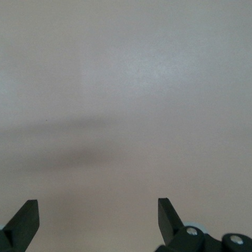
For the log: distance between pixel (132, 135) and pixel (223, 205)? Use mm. ~354 millimetres
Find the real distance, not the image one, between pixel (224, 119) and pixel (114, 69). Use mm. ~332 millimetres
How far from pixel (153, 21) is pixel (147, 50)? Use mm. ~72 millimetres
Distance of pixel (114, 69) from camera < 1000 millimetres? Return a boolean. True
